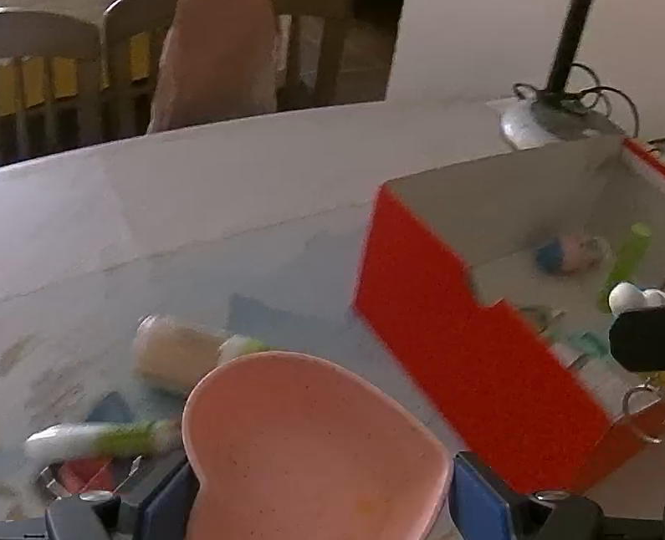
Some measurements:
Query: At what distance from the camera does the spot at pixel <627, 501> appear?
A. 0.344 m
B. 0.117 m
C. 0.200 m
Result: A
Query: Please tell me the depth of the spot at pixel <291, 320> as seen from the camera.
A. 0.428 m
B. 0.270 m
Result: A
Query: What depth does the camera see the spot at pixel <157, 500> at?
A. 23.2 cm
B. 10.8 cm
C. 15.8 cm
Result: B
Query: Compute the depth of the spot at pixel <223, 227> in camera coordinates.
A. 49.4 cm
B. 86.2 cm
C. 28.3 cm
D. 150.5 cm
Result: A
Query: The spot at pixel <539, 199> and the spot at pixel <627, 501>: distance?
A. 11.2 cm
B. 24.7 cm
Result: B
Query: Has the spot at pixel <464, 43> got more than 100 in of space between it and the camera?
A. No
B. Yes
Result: A
